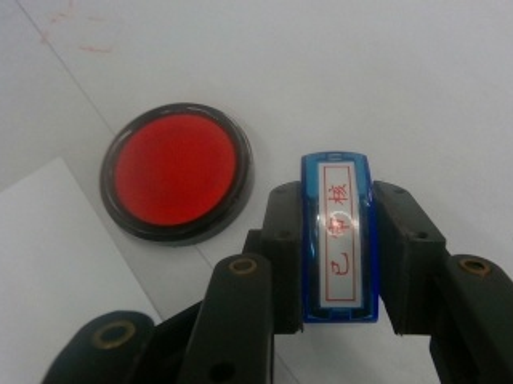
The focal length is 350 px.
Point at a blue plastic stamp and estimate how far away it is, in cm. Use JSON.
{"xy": [340, 231], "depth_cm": 8.6}
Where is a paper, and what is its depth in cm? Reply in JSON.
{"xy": [50, 277], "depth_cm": 15.2}
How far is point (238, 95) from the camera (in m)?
0.186
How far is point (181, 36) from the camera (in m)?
0.202
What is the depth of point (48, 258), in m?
0.155
